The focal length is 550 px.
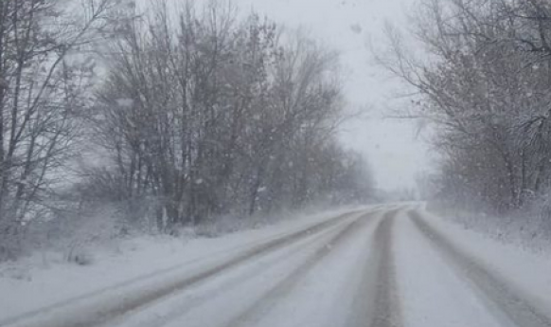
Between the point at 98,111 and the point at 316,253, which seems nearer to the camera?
the point at 316,253

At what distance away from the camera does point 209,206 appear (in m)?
22.9

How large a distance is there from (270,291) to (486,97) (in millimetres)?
12608

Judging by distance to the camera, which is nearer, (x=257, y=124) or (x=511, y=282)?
(x=511, y=282)

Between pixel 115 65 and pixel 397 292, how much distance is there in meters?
15.6

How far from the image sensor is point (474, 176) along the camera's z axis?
23.8 metres

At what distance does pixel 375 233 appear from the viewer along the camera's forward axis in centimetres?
1825

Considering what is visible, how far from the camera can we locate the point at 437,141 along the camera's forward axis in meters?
24.0

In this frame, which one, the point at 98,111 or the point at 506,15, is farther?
the point at 98,111

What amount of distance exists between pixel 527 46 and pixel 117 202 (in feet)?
47.3

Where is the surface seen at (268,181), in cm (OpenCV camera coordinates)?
(-38, 99, 3001)

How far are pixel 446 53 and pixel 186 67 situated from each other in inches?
382

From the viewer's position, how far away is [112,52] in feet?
60.5

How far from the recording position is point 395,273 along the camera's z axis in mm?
9368

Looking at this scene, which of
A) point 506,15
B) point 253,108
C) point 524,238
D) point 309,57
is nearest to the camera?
point 506,15

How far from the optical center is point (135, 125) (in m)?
20.5

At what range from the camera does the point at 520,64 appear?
1628 cm

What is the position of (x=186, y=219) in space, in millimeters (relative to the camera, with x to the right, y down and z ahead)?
(-3551, 2223, 21923)

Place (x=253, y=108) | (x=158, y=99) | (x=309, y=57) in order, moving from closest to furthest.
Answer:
(x=158, y=99) → (x=253, y=108) → (x=309, y=57)

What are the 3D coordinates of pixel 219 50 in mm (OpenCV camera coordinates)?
(-2265, -4541, 22175)

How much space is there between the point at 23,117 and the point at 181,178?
8538 mm

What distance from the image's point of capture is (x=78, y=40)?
1444cm

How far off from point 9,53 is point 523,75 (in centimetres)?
1446
